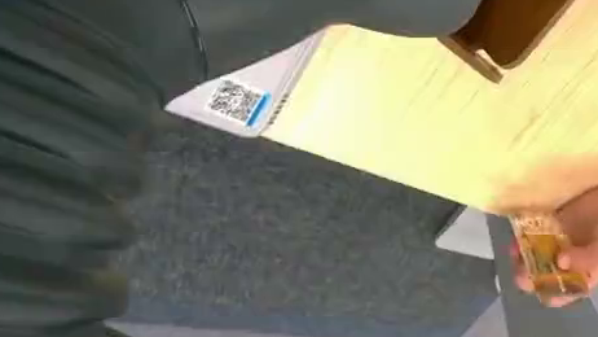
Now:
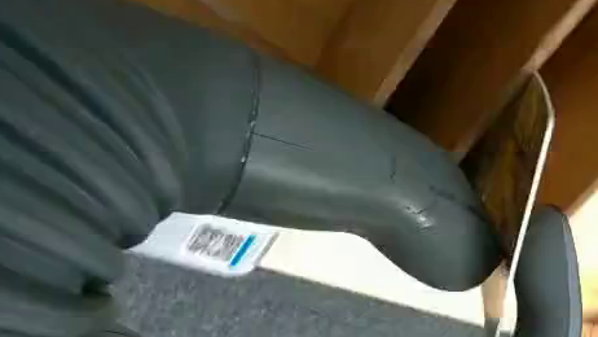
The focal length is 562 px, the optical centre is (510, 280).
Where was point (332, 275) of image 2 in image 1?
[329, 148]
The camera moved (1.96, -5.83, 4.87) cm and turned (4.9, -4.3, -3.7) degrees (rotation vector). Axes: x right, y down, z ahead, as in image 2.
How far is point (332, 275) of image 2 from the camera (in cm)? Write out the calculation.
In image 1: (329, 148)
Lens distortion: small
With the camera's turn undone = (329, 148) rotated by (-4.9, 4.3, 3.7) degrees = (384, 190)
Disparity in y = 190 - 275 = -85 px
Pixels from centre = 190 - 280 = -90 px
Depth = (focal length * move down - pixels from centre * move ahead) / disparity = (562 * (-5.83) - (-90) * 4.87) / (-85) = (-3276.46 - (-438.3)) / (-85) = -2838.16 / (-85) = 33.4 cm
